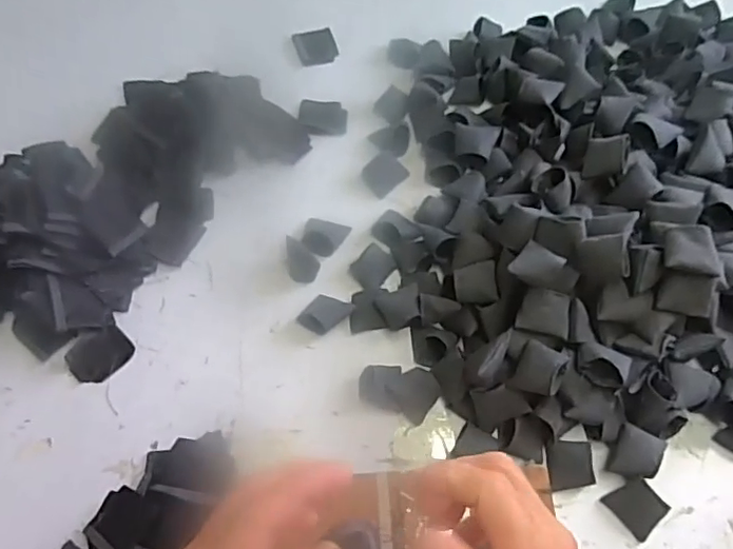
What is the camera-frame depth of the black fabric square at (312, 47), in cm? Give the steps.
Opposite edges: (294, 52), (336, 43)
True span parallel to the image plane ≈ 5.1 cm
Apparent span = √((336 - 294)² + (52 - 43)²) = 43 px
Focal length ≈ 590 px
Distance from the camera = focal length × true span / apparent span = 590 × 5.1 / 43 = 70.0 cm
